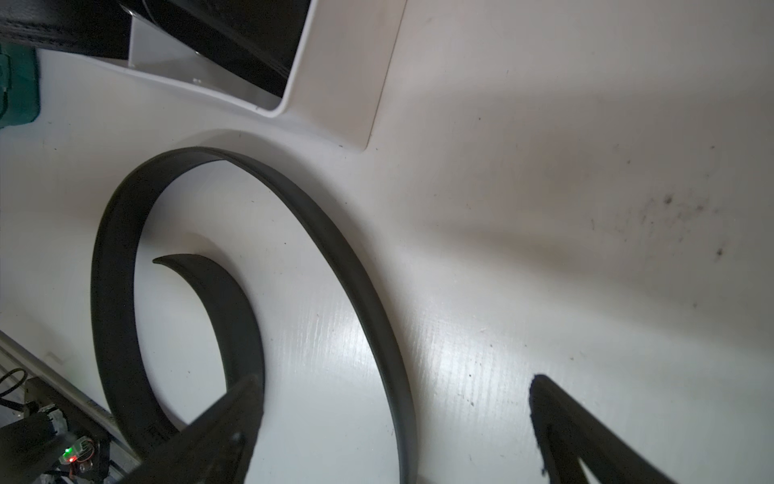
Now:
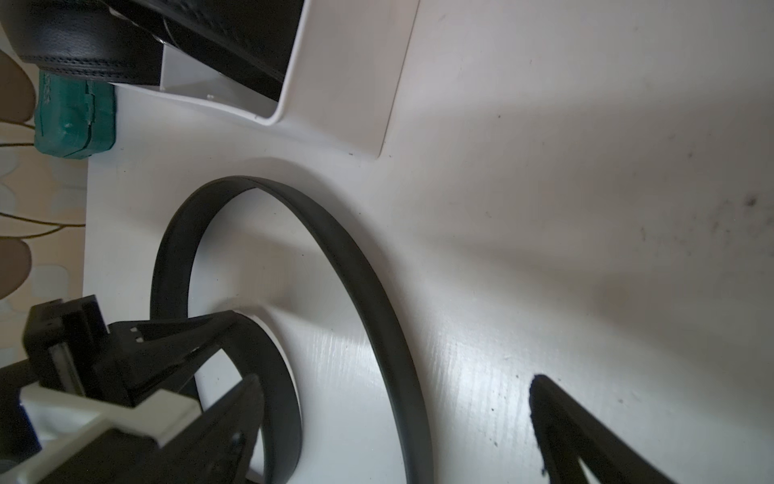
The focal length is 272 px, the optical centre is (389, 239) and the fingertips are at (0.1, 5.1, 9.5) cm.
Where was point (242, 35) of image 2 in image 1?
[241, 21]
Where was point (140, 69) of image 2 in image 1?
[98, 40]
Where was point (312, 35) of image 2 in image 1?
[317, 35]
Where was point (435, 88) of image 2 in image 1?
[422, 85]
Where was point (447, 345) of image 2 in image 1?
[430, 323]
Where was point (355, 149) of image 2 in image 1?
[345, 141]
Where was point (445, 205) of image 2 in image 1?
[429, 197]
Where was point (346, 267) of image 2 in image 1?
[334, 254]
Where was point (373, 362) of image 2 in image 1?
[358, 341]
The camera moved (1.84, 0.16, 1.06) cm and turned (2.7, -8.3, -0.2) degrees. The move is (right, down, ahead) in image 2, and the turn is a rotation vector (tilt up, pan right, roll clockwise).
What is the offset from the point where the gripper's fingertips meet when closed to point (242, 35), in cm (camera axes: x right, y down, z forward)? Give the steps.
Match in image 1: (241, 21)
Lens distortion: small
Without the rotation = (241, 21) rotated by (-2.7, 8.3, 0.2) degrees = (293, 53)
Disparity in x = 293 - 242 = 51 px
Pixels from centre = 293 - 389 = -96 px
Depth = (focal length * move right - pixels from centre * move ahead) / disparity = (272 * 1.84 - (-96) * 1.06) / 51 = (500.48 - (-101.76)) / 51 = 602.24 / 51 = 11.8 cm
Right of the camera: about -6.4 cm
Down from the camera: about -8.3 cm
Offset = (right, down, depth) - fingertips = (-6.4, -8.3, 11.8) - (0.1, 5.1, 9.5) = (-6.5, -13.4, 2.3) cm
Would the fingertips close on that exact spot? no
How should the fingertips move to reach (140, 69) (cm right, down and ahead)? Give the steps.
Match in image 1: (98, 40)
Lens distortion: small
Without the rotation = (98, 40) rotated by (-2.7, 8.3, 0.2) degrees = (179, 81)
Disparity in x = 179 - 140 = 39 px
Pixels from centre = 179 - 389 = -210 px
Depth = (focal length * move right - pixels from centre * move ahead) / disparity = (272 * 1.84 - (-210) * 1.06) / 39 = (500.48 - (-222.6)) / 39 = 723.08 / 39 = 18.5 cm
Right of the camera: about -17.0 cm
Down from the camera: about -10.8 cm
Offset = (right, down, depth) - fingertips = (-17.0, -10.8, 18.5) - (0.1, 5.1, 9.5) = (-17.1, -15.9, 9.0) cm
Would the fingertips close on that exact spot? no
